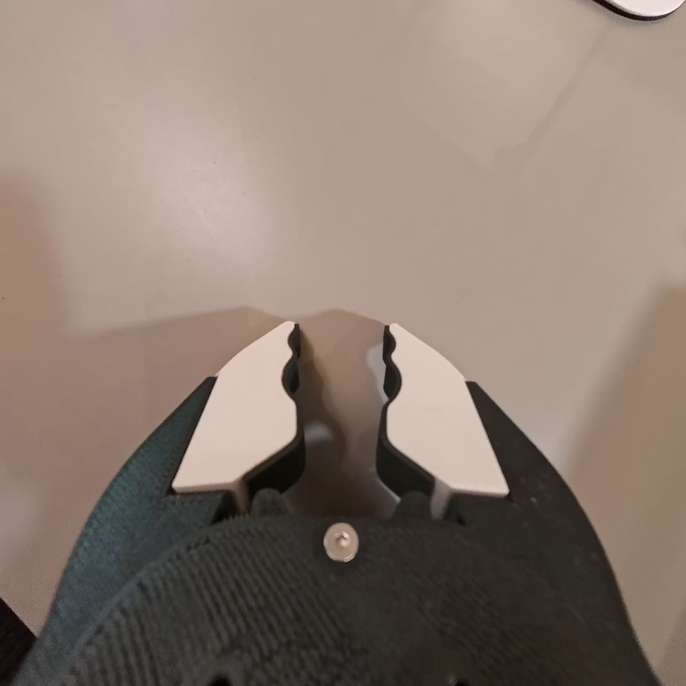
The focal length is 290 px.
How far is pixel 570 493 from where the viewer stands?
0.062 meters

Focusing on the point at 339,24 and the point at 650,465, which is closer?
the point at 650,465

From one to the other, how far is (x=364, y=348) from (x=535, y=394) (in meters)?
0.088

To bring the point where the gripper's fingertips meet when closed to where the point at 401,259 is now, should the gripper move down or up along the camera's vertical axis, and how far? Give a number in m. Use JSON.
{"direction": "up", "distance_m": 0.039}

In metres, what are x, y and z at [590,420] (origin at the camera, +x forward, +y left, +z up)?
(0.142, -0.122, -0.038)

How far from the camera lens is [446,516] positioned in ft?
0.217

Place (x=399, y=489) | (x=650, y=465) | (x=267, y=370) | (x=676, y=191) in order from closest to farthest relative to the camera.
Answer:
1. (x=399, y=489)
2. (x=267, y=370)
3. (x=650, y=465)
4. (x=676, y=191)

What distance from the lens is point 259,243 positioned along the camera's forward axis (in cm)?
15.7

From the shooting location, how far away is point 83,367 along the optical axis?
0.143 meters

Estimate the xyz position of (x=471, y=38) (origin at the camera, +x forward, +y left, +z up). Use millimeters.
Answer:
(185, -82, 196)

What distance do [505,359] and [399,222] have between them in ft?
0.304

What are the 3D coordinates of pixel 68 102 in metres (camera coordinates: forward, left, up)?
(0.171, 0.163, 0.143)

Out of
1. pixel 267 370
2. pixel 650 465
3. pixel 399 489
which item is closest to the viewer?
pixel 399 489

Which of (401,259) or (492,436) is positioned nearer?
(492,436)

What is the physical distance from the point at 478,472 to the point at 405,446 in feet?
0.057

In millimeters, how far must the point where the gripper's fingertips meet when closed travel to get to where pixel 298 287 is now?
33

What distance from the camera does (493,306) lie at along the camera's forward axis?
15.2cm

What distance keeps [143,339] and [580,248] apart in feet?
0.781

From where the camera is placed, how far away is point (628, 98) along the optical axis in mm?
178

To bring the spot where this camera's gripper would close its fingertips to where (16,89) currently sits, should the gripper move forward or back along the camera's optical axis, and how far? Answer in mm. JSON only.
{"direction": "forward", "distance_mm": 27}

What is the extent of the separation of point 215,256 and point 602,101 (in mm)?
252

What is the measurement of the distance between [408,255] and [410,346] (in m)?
0.068

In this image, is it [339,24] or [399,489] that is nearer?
[399,489]

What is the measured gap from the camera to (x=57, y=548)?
12.8 centimetres

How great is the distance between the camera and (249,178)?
0.164m

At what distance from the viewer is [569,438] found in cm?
14.0

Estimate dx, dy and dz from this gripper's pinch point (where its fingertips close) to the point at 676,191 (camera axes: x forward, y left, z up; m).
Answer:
(0.021, -0.193, 0.080)
